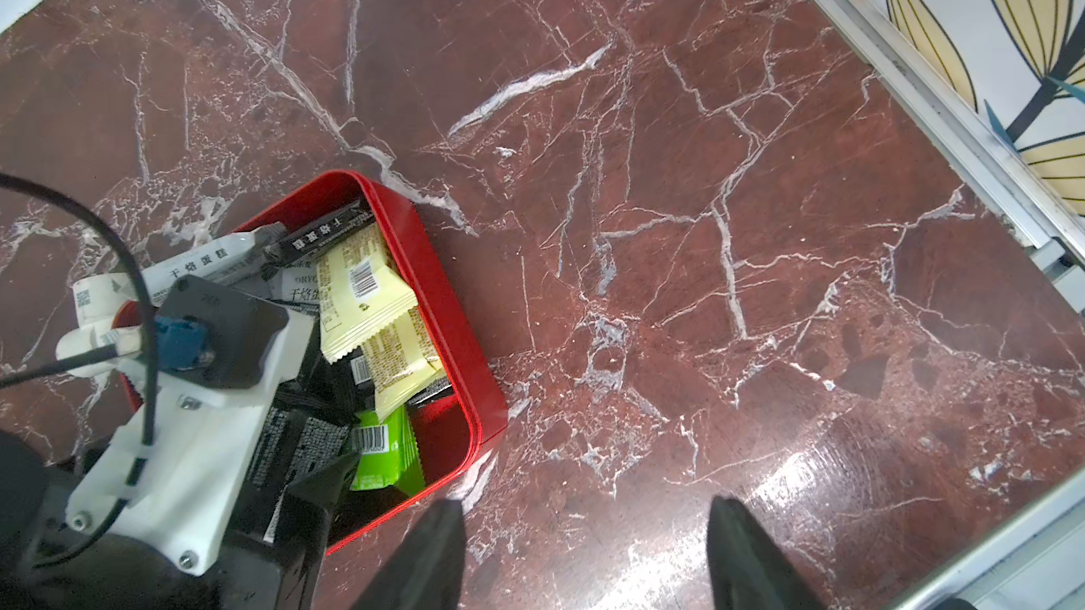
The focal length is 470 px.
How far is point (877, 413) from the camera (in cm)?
28.0
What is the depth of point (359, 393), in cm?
28.4
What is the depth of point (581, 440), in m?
0.301
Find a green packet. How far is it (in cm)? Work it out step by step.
Location: (380, 440)
Edges: (356, 451), (418, 451)
Apparent size = 418 - 356 = 62 px
Actual size: about 3.5 cm
Distance = focal length * actual size / apparent size = 470 * 3.5 / 62 = 26.5 cm
